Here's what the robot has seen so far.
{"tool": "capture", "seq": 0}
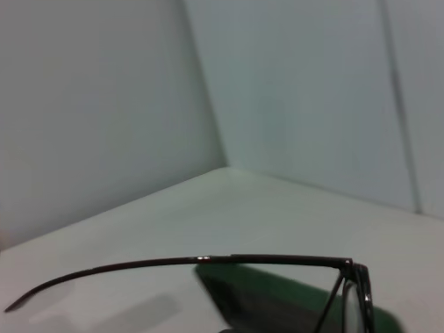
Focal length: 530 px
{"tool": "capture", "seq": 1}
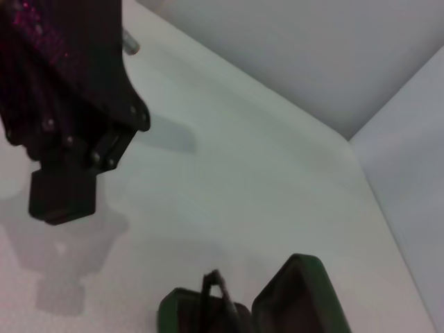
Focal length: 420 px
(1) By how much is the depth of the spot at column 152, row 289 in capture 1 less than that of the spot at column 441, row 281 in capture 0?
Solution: 16.8 cm
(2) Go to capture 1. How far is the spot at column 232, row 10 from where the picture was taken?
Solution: 59.9 cm
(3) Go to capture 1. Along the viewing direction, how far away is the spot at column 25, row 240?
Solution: 25.5 cm
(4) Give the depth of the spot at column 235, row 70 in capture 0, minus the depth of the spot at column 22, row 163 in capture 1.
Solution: 49.6 cm
